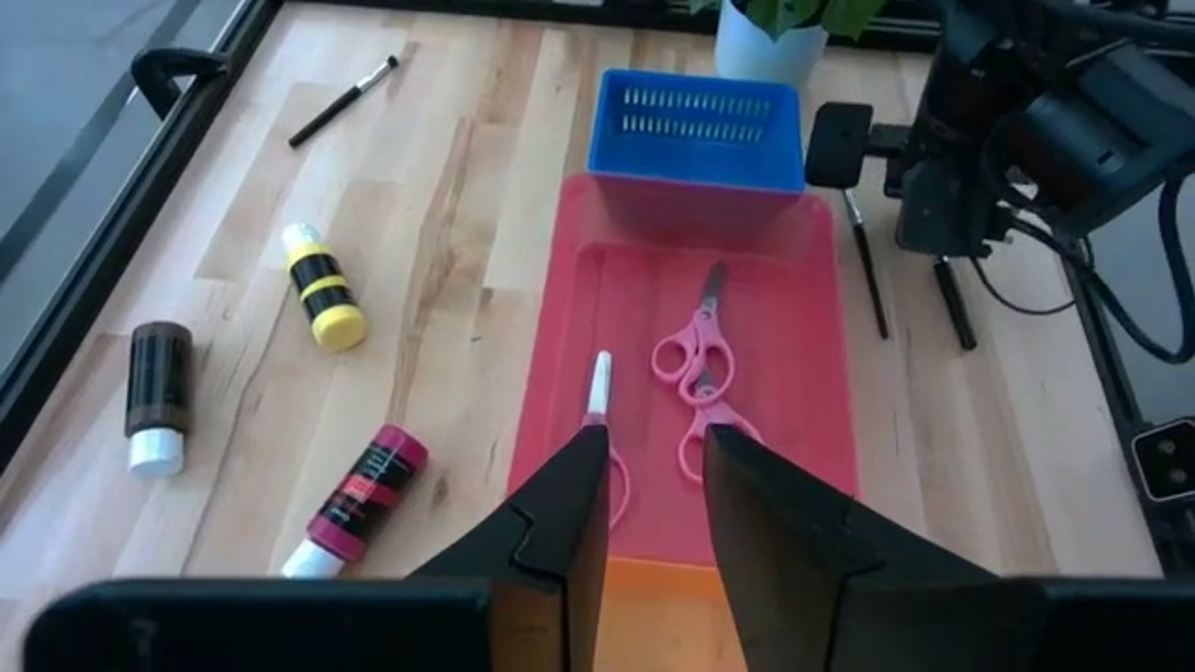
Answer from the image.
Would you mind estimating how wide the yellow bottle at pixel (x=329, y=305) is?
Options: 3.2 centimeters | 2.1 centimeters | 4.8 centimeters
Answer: 3.2 centimeters
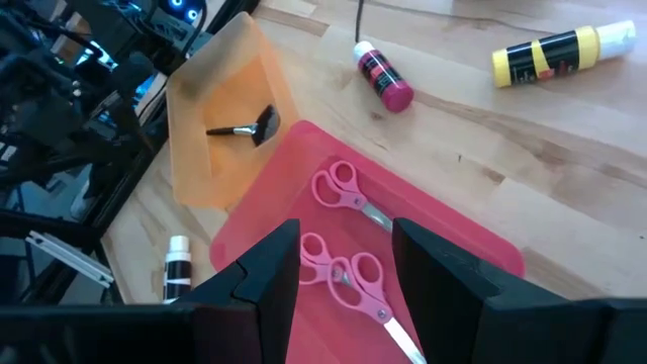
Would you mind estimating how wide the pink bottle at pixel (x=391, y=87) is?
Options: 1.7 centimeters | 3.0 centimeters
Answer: 3.0 centimeters
